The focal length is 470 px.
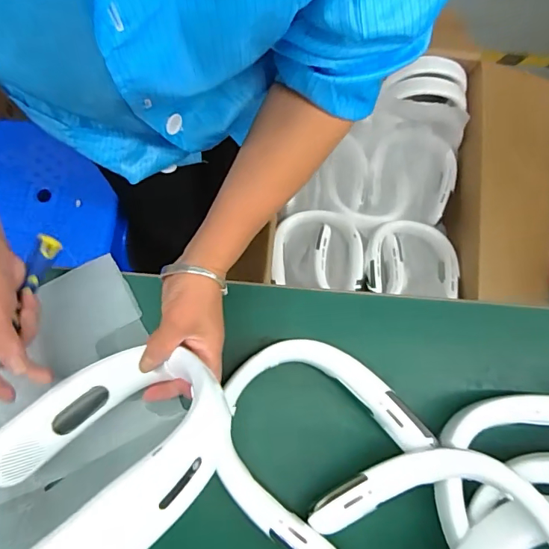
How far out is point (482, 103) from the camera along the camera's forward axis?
41.89 inches

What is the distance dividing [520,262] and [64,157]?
916 millimetres

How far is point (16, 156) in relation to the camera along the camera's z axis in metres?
0.837

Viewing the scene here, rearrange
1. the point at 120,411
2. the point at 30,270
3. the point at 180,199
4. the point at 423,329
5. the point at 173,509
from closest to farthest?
the point at 173,509 → the point at 30,270 → the point at 120,411 → the point at 423,329 → the point at 180,199

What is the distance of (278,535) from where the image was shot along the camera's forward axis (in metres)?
0.453

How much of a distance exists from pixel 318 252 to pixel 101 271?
1.912ft

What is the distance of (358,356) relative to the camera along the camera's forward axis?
0.517 meters

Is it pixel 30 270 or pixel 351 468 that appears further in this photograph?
pixel 351 468

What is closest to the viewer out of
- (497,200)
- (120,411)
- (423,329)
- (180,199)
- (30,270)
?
(30,270)

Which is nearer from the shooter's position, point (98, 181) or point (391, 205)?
point (98, 181)

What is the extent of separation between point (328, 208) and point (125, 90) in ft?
2.710

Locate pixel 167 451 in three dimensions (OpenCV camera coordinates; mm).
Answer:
(-75, 122, 318)

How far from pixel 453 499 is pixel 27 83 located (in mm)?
516

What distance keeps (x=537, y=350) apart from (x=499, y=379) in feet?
0.248

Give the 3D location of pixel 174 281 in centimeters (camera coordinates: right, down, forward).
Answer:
(-9.3, 0.6, 42.3)

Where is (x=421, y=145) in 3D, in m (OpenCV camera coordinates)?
(0.324, -0.291, 1.118)

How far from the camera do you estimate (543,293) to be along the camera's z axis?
39.48 inches

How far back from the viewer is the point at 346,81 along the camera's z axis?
0.369 m

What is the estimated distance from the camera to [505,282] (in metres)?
0.980

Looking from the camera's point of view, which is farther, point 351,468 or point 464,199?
point 464,199

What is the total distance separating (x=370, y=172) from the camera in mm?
1098

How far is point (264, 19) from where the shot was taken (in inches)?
11.24

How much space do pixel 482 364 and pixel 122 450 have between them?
418mm
